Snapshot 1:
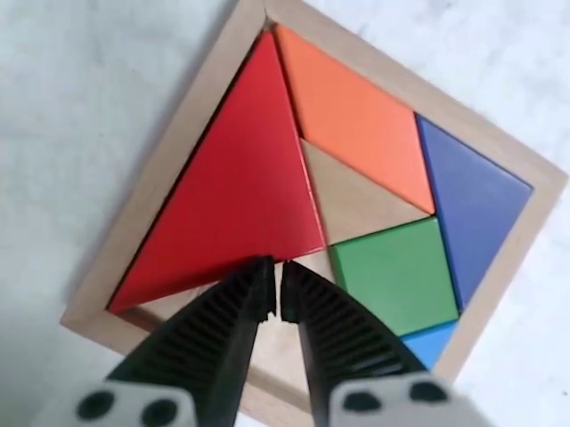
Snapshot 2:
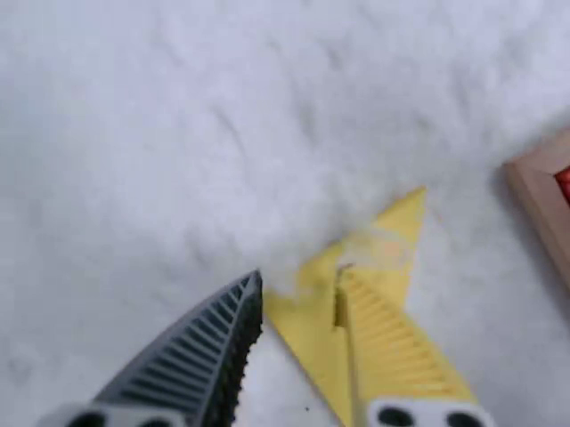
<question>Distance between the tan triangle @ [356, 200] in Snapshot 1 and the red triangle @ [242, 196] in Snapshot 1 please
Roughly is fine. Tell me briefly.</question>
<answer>4 centimeters</answer>
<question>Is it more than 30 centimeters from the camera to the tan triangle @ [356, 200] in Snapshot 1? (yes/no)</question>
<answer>No.</answer>
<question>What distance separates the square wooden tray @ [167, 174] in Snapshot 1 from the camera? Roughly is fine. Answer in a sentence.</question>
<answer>Its depth is about 12 centimeters.</answer>
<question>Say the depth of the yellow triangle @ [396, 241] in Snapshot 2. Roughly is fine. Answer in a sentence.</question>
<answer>Its depth is about 14 centimeters.</answer>
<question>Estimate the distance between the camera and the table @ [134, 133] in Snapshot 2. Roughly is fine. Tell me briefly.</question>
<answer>Close to 13 centimeters.</answer>
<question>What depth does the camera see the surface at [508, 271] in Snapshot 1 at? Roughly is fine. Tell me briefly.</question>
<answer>Maybe 13 centimeters.</answer>
